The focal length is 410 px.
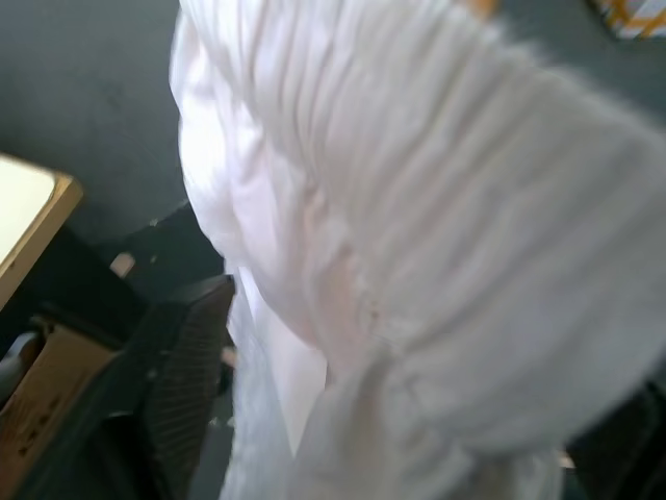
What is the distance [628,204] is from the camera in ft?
0.230

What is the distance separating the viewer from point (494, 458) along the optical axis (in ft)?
0.227

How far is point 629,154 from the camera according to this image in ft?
0.230

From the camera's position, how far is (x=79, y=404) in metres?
0.061

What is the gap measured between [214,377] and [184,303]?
0.018 m

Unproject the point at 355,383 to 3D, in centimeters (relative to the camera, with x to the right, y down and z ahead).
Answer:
(0.4, 2.3, 7.1)

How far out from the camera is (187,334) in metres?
0.074

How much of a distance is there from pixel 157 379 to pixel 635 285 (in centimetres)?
8.0

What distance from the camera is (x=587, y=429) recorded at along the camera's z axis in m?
0.071

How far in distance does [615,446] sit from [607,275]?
2.8cm

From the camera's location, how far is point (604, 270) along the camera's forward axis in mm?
71

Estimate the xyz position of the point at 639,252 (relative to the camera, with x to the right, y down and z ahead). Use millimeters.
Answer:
(52, 0, 69)

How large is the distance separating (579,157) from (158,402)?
0.082m

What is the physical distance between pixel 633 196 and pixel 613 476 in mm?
47

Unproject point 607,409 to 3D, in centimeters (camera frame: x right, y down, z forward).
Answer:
(4.7, 2.6, 6.9)

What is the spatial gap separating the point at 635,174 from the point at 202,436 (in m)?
0.091

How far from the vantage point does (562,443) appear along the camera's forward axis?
0.072m

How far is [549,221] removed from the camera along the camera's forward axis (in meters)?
0.073
